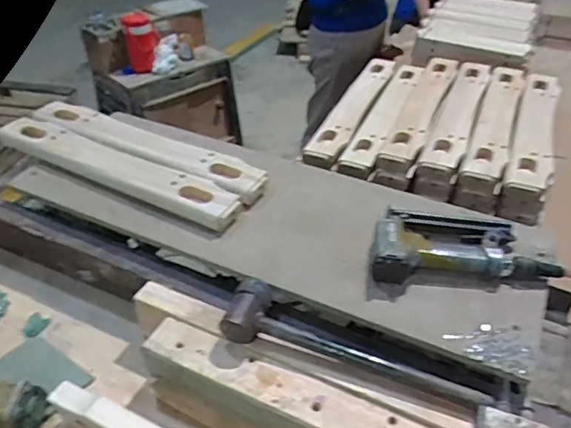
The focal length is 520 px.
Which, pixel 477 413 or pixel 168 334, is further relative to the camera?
pixel 168 334

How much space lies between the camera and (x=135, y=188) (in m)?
0.847

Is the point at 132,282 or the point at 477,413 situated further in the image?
the point at 132,282

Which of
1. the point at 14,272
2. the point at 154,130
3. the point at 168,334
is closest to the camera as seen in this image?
the point at 168,334

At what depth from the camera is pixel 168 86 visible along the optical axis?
92.87 inches

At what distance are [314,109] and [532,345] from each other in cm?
192.8

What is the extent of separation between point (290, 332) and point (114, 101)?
7.028 ft

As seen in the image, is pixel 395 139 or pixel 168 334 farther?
pixel 395 139

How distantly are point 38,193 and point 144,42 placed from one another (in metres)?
1.695

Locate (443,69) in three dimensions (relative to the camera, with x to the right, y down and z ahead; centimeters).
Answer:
(40.4, -36.9, 134.4)

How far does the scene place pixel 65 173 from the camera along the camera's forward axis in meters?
0.906

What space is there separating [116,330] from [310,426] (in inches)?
13.98

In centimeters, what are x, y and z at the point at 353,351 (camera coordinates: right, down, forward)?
(8.2, 16.7, 62.8)

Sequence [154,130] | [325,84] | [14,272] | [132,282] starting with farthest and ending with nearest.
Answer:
[325,84], [154,130], [14,272], [132,282]

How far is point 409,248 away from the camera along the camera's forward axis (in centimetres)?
69.1

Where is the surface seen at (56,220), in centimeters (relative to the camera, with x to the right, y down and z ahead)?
(-37.9, 1.1, 86.3)

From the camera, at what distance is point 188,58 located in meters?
2.680

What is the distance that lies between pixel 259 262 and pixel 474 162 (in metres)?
0.426

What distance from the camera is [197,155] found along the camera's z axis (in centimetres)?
92.2

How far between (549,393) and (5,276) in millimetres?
871

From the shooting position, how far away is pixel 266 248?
719 mm

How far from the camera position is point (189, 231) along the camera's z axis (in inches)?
30.88

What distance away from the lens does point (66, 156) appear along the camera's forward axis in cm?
91.7
